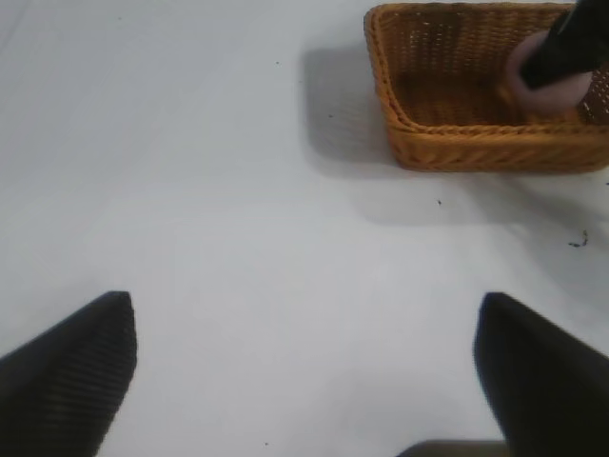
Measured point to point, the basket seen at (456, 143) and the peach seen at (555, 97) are 120 mm apart.
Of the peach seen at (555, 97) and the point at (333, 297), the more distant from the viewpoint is the peach seen at (555, 97).
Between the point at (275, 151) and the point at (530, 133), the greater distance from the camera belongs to the point at (275, 151).
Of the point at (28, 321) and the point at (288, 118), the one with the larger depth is the point at (288, 118).
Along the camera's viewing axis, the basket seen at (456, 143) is 385 mm out.
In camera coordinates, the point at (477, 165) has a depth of 427 mm.
